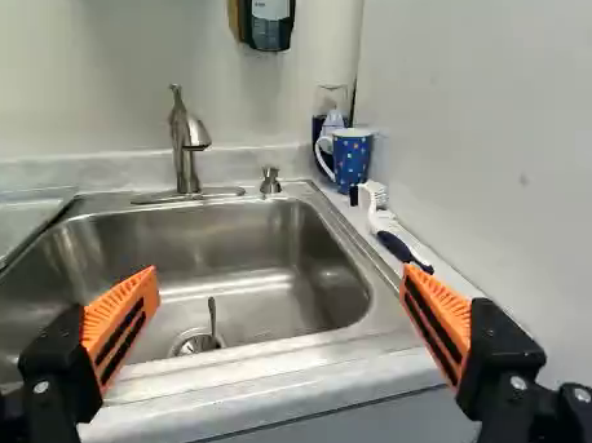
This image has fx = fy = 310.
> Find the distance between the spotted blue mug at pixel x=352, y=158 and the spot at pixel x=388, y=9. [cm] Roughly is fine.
~29 cm.
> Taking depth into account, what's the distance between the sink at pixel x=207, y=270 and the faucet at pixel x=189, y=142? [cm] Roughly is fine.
~35 cm.
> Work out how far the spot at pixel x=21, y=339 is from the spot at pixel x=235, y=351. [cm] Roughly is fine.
~37 cm.
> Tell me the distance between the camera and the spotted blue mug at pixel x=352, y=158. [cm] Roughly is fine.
~69 cm.
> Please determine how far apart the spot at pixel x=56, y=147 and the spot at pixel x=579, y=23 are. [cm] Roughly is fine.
~92 cm.
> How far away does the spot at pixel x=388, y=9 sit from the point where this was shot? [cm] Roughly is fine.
~59 cm.
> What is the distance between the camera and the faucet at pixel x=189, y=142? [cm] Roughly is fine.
~47 cm.
